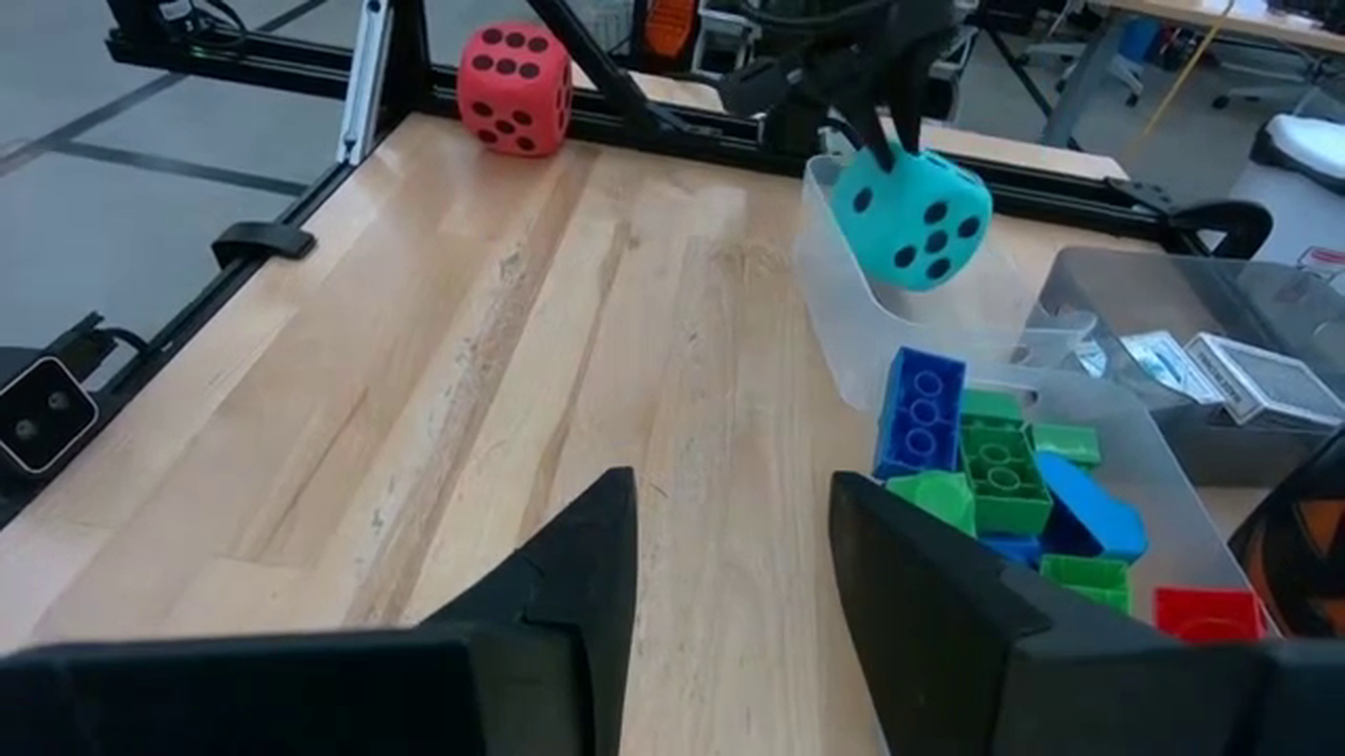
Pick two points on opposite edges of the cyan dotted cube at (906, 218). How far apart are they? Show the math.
True size ≈ 10.2 cm
Opposite edges: (838, 180), (972, 255)
Size in the image = √((972 − 838)² + (255 − 180)²) = 154 px
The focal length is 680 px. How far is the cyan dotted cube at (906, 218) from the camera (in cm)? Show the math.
Depth = focal length × true size / size in the image = 680 × 10.2 / 154 = 45.0 cm
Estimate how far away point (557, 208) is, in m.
0.545
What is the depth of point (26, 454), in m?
0.303
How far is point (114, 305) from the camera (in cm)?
156.7
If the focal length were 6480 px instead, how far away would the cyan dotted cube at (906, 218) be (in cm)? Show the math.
Depth = focal length × true size / size in the image = 6480 × 10.2 / 154 = 429.2 cm
